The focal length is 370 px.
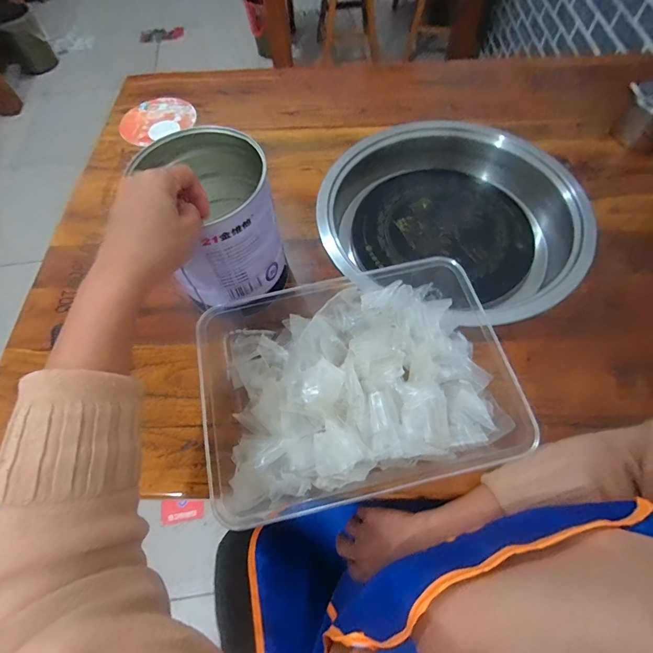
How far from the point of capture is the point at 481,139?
63.5 cm

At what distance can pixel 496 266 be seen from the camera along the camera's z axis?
0.56 m

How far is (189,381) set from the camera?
1.463 feet

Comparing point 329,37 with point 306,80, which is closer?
point 306,80

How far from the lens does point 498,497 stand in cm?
33.7

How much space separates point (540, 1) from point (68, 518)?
6.949 feet

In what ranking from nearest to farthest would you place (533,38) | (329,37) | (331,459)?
(331,459)
(533,38)
(329,37)

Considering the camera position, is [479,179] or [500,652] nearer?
[500,652]

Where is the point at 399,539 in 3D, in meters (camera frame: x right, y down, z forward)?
(0.069, 0.201, 0.350)

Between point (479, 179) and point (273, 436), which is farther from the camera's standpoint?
point (479, 179)

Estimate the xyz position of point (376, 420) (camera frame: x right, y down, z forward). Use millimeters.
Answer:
(50, 94, 374)

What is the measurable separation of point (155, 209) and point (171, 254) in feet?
0.11

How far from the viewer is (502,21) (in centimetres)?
179.2

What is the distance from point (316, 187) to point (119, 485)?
0.49 metres

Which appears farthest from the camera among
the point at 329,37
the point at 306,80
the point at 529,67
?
the point at 329,37

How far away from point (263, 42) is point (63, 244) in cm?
228.3

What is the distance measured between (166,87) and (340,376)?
713 millimetres

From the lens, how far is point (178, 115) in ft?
2.26

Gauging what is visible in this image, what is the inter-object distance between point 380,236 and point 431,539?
1.392 feet

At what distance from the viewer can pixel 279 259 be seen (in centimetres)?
45.5

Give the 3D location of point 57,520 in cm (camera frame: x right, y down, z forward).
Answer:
(-15.3, 11.1, 21.1)

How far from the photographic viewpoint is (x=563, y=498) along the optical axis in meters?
0.31

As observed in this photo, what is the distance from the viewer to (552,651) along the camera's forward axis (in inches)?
6.56
